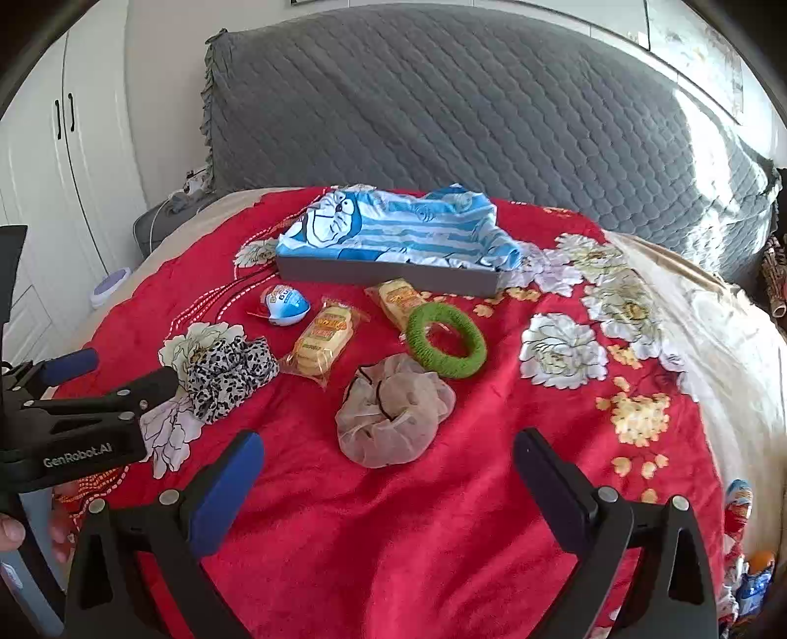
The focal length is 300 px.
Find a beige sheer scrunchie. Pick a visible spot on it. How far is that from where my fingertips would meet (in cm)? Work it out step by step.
Where the fingertips would meet: pixel (394, 426), depth ≈ 12.9 cm
Beige sheer scrunchie: pixel (394, 407), depth ≈ 21.3 cm
Ahead = object depth − fingertip depth = 21.3 − 12.9 = 8.4 cm
Right of the fingertips ≈ 0.1 cm
Down from the fingertips ≈ 0.9 cm
Straight-line distance = √(ahead² + right² + down²) = √(8.4² + 0.1² + 0.9²) = 8.4 cm
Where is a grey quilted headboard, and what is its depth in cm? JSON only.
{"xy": [389, 96], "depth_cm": 56.6}
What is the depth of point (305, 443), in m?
0.230
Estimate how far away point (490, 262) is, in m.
0.336
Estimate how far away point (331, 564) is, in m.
0.160
